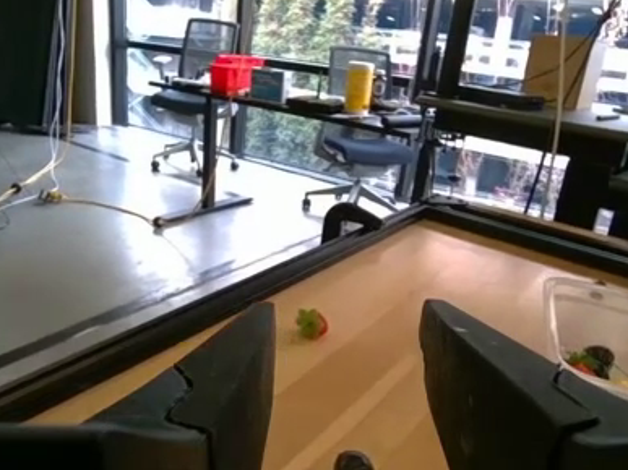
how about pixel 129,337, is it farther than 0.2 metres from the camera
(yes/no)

yes

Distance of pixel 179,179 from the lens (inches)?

Close to 140.3 inches.

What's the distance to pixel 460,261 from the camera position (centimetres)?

Its depth is about 64.1 centimetres.

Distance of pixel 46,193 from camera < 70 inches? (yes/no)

no

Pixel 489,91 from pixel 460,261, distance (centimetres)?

Approximately 61.6 centimetres.

